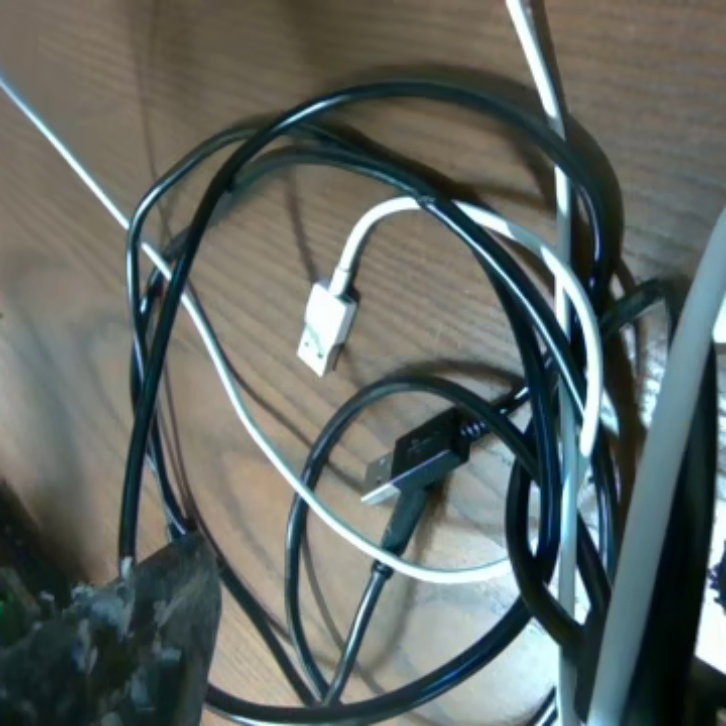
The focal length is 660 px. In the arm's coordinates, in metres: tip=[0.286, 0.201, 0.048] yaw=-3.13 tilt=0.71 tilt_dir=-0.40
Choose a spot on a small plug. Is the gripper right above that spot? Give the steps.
Small plug: at (329, 309)
Spot straight below the gripper: (615, 491)
Offset right in the image ≈ -0.090 m
Offset up in the image ≈ 0.033 m
Image right, in the arm's axes = (cos(yaw), sin(yaw)) = (cos(-3.13), sin(-3.13)) = (-1.000, -0.012)
Image up, in the arm's axes = (-sin(yaw), cos(yaw)) = (0.012, -1.000)
Move = offset right · image right + offset up · image up = -0.090 · (-1.000, -0.012) + 0.033 · (0.012, -1.000) = (0.090, -0.032) m
New position = tip + move = (0.286, 0.201) + (0.090, -0.032) = (0.376, 0.169) m
Distance to move = √(0.090² + (-0.032)²) = 0.096 m
Lined up (within 0.02 m)? 0.096 ≥ 0.02, so no
